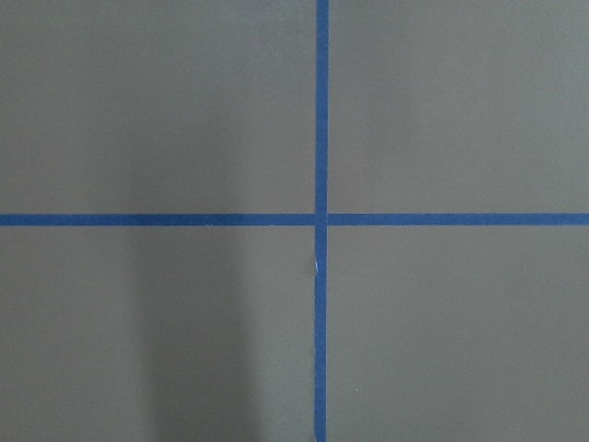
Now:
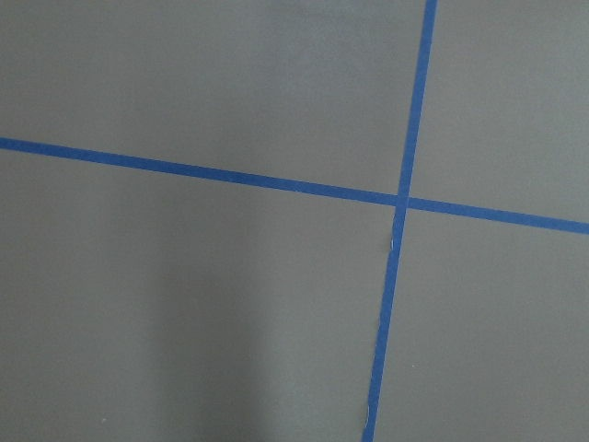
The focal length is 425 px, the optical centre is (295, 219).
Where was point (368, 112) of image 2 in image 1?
[271, 129]
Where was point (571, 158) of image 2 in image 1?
[497, 146]
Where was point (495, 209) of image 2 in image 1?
[422, 213]
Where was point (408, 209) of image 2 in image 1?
[328, 226]
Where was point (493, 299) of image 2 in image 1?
[432, 308]
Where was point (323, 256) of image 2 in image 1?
[246, 289]
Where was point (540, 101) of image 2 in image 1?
[456, 89]
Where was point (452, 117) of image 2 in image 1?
[362, 121]
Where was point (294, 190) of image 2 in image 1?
[205, 224]
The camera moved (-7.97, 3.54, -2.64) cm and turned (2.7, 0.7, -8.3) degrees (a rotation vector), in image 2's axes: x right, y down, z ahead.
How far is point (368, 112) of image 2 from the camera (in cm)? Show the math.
Match in image 1: (271, 129)
Lens distortion: small
Without the rotation = (271, 129) rotated by (-2.7, -0.7, 8.3) degrees = (278, 147)
Parallax in x = 278 - 368 = -90 px
Pixels from centre = 278 - 295 = -17 px
Depth = (focal length · move right - pixels from centre · move ahead) / parallax = (425 · (-7.97) - (-17) · (-2.64)) / (-90) = (-3387.25 - 44.88) / (-90) = -3432.13 / (-90) = 38.1 cm
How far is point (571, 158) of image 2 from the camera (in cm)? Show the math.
Match in image 1: (497, 146)
Lens distortion: small
Without the rotation = (497, 146) rotated by (-2.7, -0.7, 8.3) degrees = (497, 196)
Parallax in x = 497 - 571 = -74 px
Pixels from centre = 497 - 295 = 202 px
Depth = (focal length · move right - pixels from centre · move ahead) / parallax = (425 · (-7.97) - 202 · (-2.64)) / (-74) = (-3387.25 - (-533.28)) / (-74) = -2853.97 / (-74) = 38.6 cm
